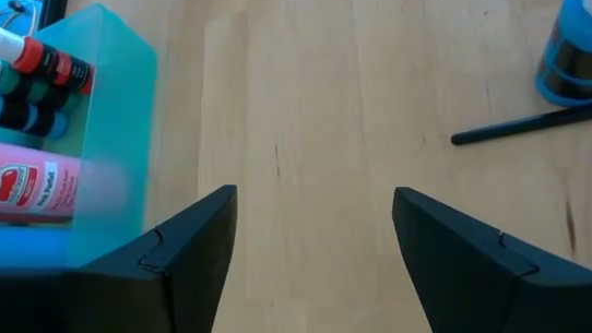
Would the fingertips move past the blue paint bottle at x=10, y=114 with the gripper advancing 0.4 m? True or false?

True.

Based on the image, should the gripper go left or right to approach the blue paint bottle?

Left.

